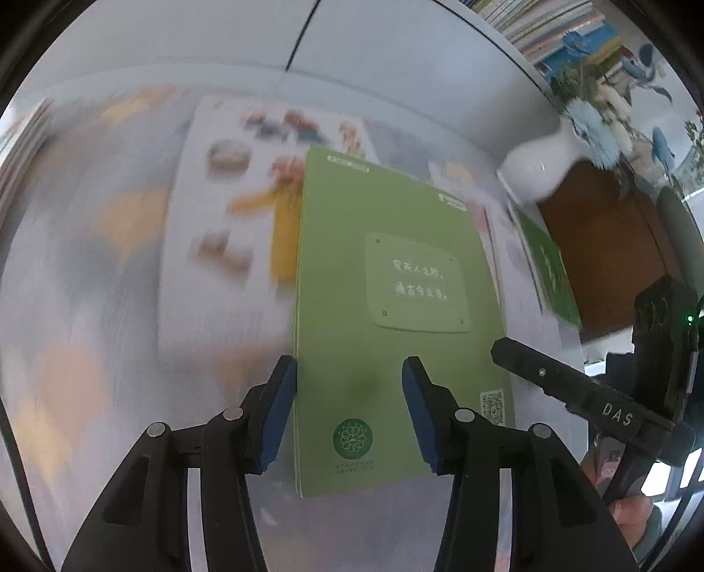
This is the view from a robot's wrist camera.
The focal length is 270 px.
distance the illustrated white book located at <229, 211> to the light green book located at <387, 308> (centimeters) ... 10.6
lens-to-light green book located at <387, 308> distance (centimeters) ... 14.6
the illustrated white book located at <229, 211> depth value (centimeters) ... 14.1
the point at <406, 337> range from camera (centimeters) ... 14.4
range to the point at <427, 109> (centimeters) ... 31.7
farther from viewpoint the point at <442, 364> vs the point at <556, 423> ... point at <556, 423>
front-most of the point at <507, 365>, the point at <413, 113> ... point at <507, 365>
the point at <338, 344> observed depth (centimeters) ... 12.8
